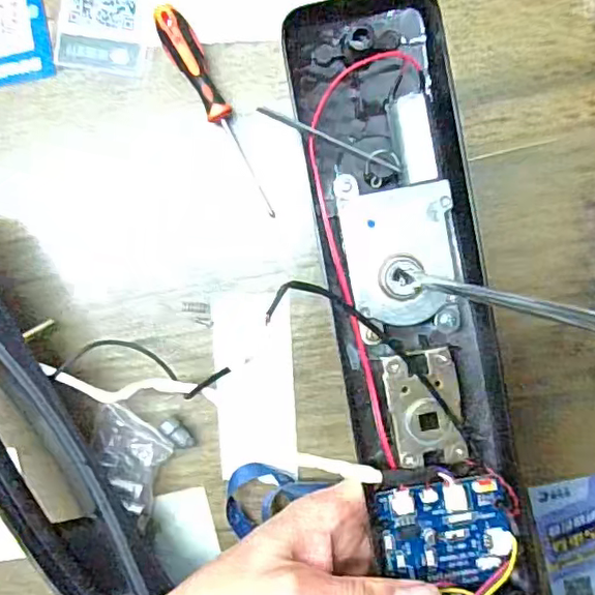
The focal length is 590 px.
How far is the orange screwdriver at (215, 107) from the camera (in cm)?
40.6
